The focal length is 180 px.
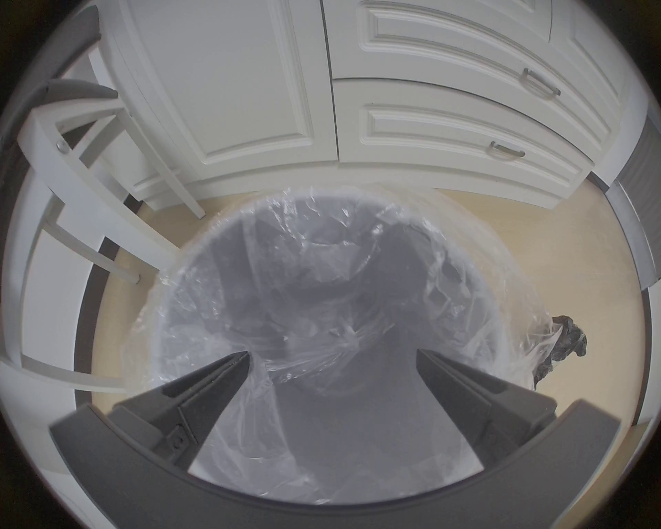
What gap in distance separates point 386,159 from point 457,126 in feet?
0.568

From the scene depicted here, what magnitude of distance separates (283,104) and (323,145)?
11.9 centimetres

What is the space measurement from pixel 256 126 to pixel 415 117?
32.2 cm

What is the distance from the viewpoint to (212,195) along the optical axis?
0.504m

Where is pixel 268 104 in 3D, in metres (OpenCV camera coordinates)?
(-0.119, -0.307, 0.258)

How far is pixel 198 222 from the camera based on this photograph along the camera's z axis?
0.476 metres

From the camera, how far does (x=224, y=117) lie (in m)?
0.272

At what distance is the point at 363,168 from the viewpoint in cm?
40.2

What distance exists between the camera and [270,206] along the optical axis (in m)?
0.124

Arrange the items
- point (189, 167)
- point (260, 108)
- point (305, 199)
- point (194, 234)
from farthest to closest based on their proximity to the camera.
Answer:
point (194, 234)
point (189, 167)
point (260, 108)
point (305, 199)

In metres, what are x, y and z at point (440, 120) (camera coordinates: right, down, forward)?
(0.217, -0.284, 0.254)

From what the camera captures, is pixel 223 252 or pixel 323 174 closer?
pixel 223 252

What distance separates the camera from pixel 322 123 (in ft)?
0.977

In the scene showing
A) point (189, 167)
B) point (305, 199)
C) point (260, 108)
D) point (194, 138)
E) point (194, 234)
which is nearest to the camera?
point (305, 199)

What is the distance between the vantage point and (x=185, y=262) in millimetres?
111

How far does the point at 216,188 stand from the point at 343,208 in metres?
0.545

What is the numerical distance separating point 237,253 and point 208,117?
0.384 m

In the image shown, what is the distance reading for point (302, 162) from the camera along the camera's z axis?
0.388 meters

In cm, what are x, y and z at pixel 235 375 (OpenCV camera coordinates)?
(-4.6, 5.4, 7.2)

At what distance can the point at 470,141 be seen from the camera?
27.4cm

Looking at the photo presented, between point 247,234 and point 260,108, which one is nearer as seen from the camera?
point 247,234

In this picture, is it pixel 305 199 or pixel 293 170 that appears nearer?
pixel 305 199

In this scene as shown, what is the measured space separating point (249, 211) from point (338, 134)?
31.1cm
